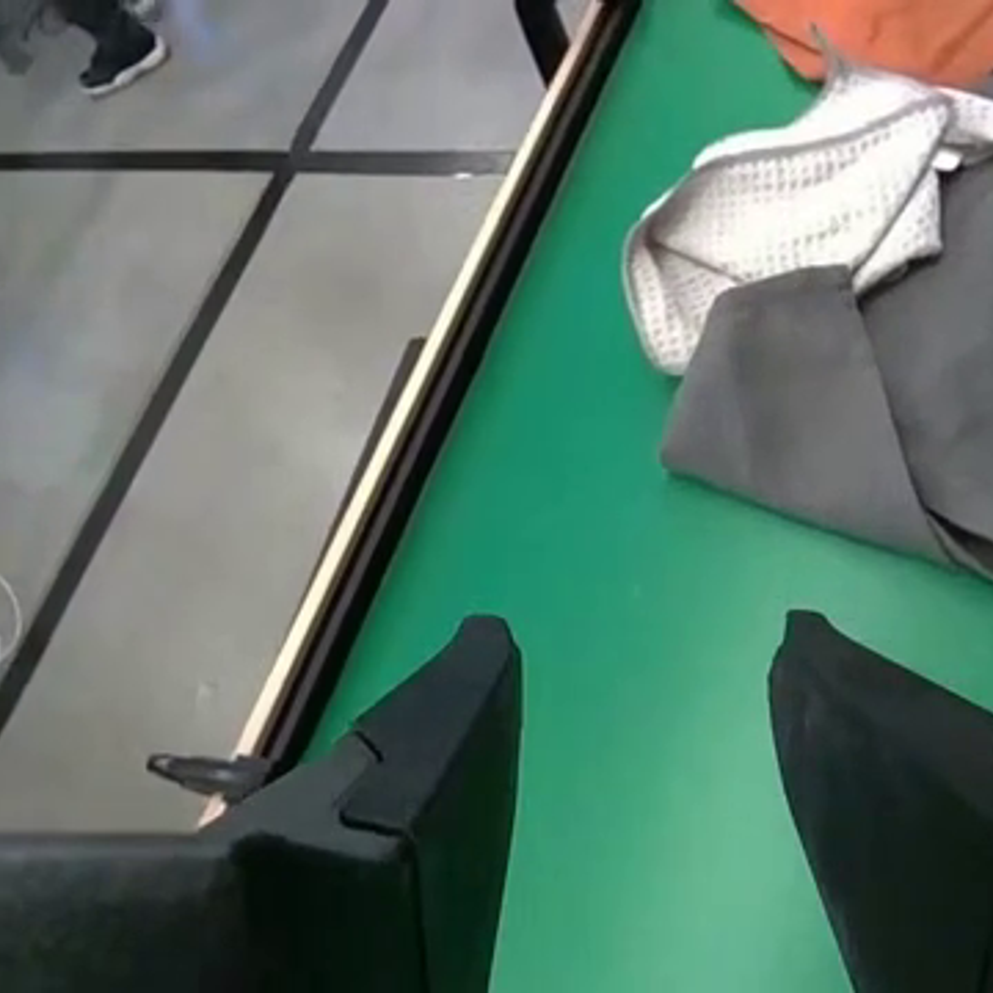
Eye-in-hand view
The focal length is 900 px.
Could the gripper sweep through the whole right half of the photo and hit the part of the grey towel at (903, 412)?
yes
Would the grey towel at (903, 412) get closer to the centre if the camera's view shifted left?
no
